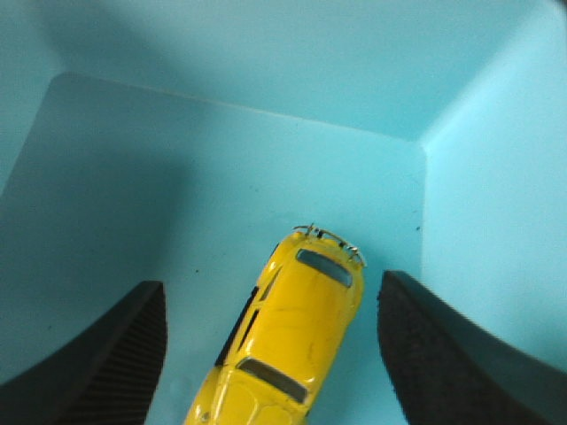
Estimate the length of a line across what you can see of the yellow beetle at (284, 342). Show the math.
Physical span: about 4.3 cm
Edge pixels: (240, 319), (330, 367)
Span in the image = sqrt((330 - 240)^2 + (367 - 319)^2) = 102 px
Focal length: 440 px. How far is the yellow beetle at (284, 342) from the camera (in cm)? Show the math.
Distance from the camera = focal length * physical span / span in the image = 440 * 4.3 / 102 = 18.5 cm
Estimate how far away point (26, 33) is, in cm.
20.6
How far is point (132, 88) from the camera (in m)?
0.251
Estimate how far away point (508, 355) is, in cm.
7.4
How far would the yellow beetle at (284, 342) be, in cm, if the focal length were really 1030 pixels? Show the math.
Distance from the camera = focal length * physical span / span in the image = 1030 * 4.3 / 102 = 43.4 cm
